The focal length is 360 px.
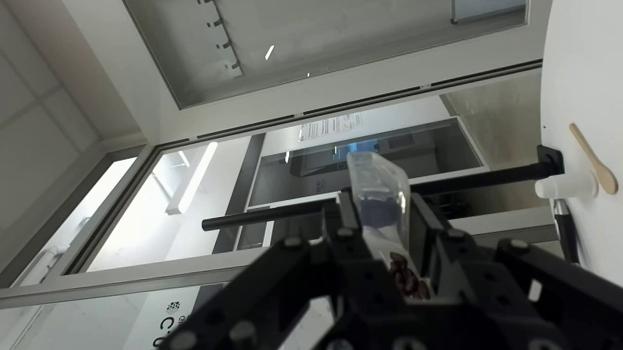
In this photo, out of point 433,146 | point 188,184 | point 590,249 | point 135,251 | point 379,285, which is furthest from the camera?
point 433,146

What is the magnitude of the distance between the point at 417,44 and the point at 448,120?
216.7 cm

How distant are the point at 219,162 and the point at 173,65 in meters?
1.517

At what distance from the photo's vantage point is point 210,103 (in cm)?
169.4

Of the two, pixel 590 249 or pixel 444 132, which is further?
pixel 444 132

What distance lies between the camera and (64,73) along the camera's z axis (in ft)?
4.929

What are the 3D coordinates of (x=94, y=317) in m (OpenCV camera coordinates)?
(-0.904, 0.595, 1.494)

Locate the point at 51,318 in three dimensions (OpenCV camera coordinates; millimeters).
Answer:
(-1116, 618, 1537)

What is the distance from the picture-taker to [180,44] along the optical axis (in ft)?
5.124

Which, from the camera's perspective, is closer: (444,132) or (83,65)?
(83,65)

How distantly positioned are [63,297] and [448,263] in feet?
4.540

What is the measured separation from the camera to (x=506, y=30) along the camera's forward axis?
148.3cm

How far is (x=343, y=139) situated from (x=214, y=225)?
2.846 meters

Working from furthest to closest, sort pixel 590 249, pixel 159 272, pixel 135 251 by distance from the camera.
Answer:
pixel 135 251 → pixel 159 272 → pixel 590 249

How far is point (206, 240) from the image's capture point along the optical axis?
2.236 meters

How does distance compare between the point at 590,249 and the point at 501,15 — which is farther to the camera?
the point at 501,15

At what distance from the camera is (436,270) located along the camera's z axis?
0.135m

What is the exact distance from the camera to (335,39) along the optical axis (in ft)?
5.209

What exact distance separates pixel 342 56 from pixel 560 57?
3.838 feet

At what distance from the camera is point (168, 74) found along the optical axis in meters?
1.658

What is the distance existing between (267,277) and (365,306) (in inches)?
1.18

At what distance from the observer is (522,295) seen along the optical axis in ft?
0.299

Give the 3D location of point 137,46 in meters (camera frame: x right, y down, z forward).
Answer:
(-0.725, -0.536, 1.489)
